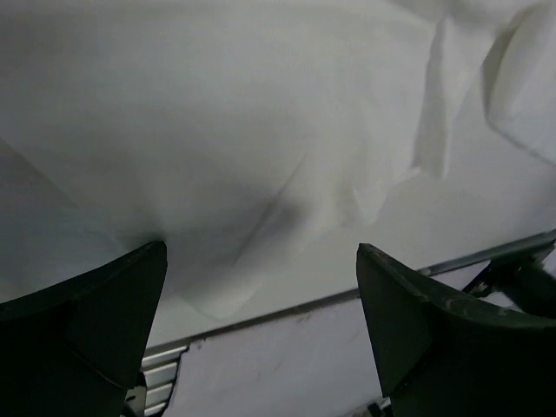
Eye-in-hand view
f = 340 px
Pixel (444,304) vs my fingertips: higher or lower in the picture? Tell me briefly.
Pixel (444,304) is lower in the picture.
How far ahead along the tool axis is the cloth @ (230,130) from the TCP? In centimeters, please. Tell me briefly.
2.0 cm ahead.
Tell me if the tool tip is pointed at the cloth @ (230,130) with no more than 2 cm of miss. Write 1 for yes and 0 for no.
0
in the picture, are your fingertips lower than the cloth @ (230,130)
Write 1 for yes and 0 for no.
1.
